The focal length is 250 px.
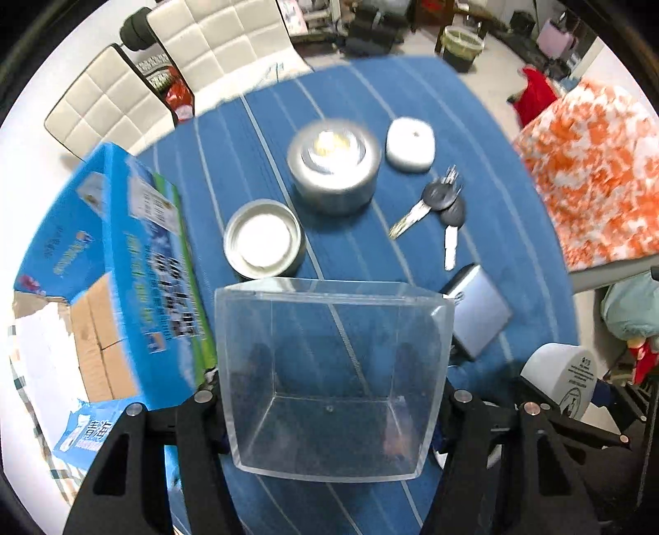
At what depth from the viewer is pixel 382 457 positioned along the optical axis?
0.07 m

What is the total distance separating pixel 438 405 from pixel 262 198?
221mm

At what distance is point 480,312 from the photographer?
18.7cm

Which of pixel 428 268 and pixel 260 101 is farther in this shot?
pixel 260 101

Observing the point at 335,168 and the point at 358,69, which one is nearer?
the point at 335,168

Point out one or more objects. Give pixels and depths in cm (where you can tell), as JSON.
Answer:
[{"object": "clear plastic box", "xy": [333, 371]}, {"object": "white puck", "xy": [411, 144], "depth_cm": 20.2}, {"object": "blue carton", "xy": [123, 264]}, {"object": "grey jar", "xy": [333, 165], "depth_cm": 17.2}, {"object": "silver case", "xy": [480, 315], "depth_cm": 18.7}, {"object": "small round tin", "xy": [265, 239], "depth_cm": 20.2}]

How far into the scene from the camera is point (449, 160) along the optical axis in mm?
208

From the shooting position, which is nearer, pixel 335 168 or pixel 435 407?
pixel 435 407

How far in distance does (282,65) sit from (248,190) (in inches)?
28.53

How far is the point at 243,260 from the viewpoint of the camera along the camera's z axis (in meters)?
0.20

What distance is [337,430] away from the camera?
0.308 ft

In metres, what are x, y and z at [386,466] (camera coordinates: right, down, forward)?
(0.019, 0.064, 0.068)

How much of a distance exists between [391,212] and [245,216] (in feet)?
0.41

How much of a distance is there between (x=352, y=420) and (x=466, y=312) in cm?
13.8

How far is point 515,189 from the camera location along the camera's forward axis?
0.648 feet

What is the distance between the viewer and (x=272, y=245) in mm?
201

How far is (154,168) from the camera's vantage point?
0.820 feet

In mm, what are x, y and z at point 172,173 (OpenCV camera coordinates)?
(-193, -129, 243)
